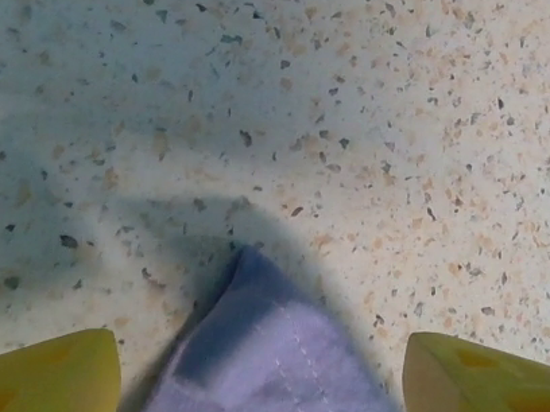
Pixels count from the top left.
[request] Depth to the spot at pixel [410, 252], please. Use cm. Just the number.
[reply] 14.1
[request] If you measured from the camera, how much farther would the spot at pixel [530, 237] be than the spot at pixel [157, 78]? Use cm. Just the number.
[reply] 4.8
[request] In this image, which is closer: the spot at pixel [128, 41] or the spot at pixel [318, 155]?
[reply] spot at pixel [128, 41]
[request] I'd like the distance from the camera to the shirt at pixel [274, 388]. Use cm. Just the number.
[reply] 12.7
